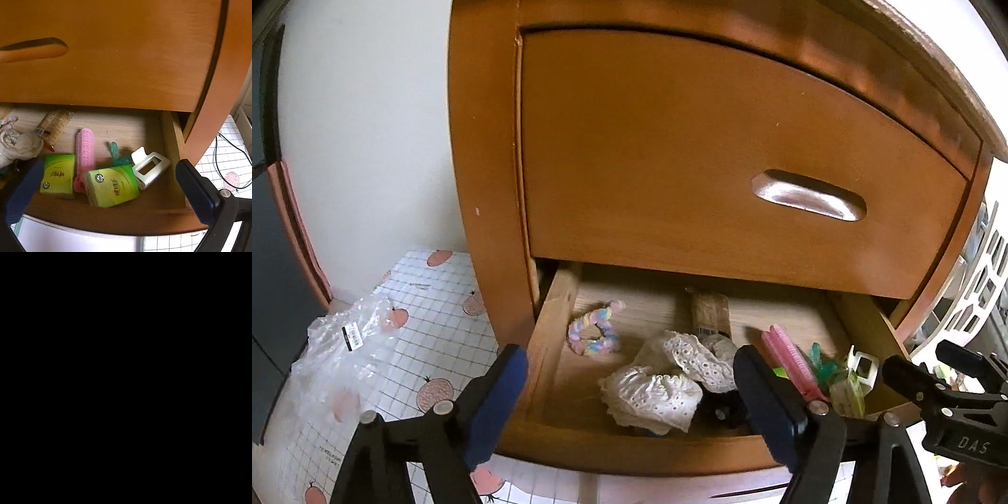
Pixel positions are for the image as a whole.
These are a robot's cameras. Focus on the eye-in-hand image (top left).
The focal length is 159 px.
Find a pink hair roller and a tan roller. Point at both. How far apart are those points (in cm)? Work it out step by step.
Pink hair roller: pixel (85, 150), depth ≈ 24.2 cm
Tan roller: pixel (57, 123), depth ≈ 28.4 cm
Offset across the image ≈ 7.0 cm
Depth offset = 28.4 − 24.2 = 4.2 cm
Total distance = √(offset across the image² + depth offset²) = √(7.0² + 4.2²) = 8.2 cm
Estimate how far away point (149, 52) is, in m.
0.132
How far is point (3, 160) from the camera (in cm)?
19.6
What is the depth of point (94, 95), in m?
0.179
